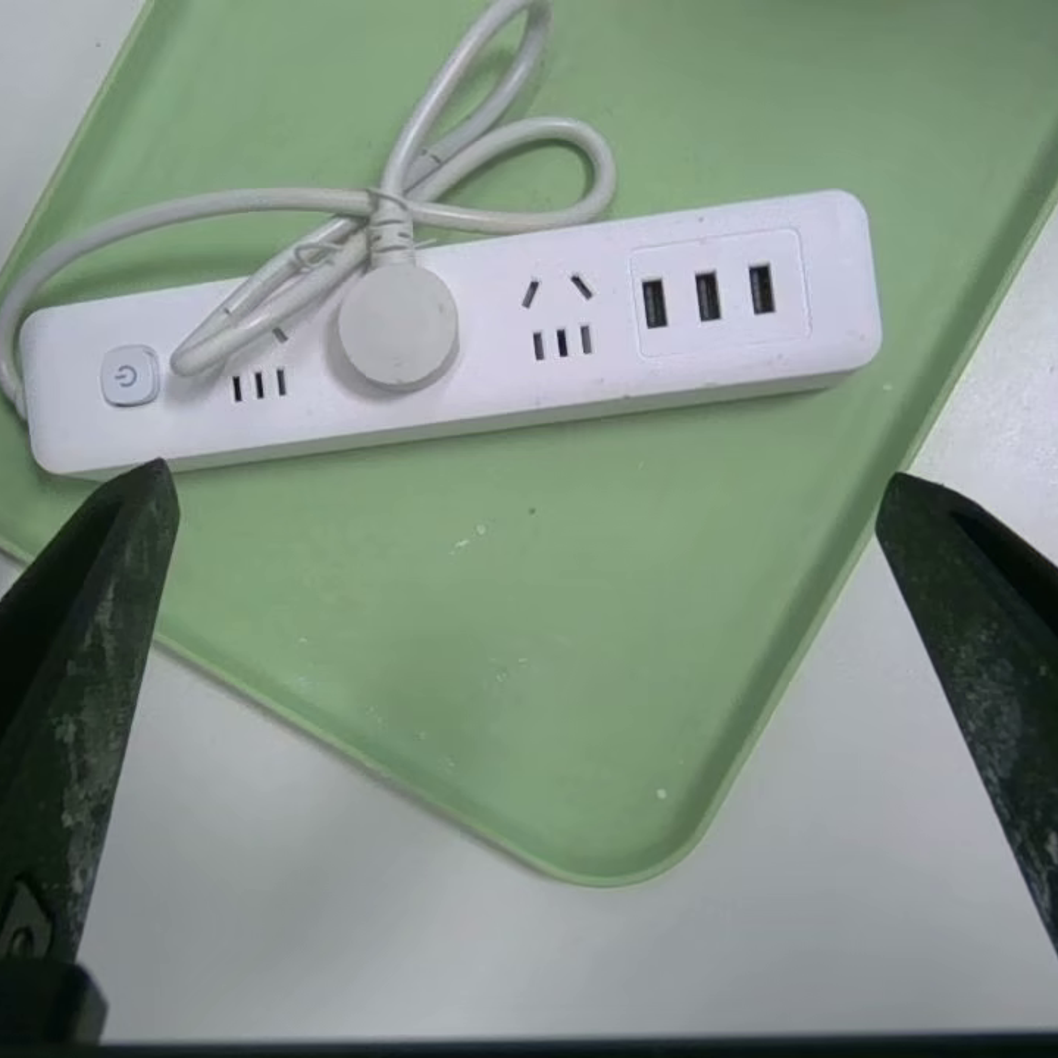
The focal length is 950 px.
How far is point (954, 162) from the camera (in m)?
0.276
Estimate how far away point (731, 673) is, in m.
0.278
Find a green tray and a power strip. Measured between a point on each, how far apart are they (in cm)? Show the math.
Green tray: at (515, 607), depth ≈ 28.6 cm
Power strip: at (698, 306), depth ≈ 25.2 cm
Offset across the image ≈ 9.5 cm
Depth offset = 28.6 − 25.2 = 3.4 cm
Straight-line distance = √(offset across the image² + depth offset²) = √(9.5² + 3.4²) = 10.1 cm
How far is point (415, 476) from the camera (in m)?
0.292
